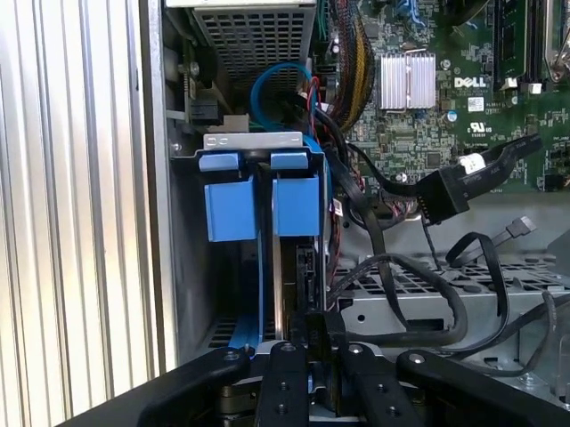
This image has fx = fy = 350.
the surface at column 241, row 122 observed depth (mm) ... 209
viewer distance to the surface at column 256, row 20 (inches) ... 6.2
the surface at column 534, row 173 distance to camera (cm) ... 29.5
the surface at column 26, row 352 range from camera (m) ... 0.325
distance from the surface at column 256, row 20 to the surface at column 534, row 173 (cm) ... 26.7
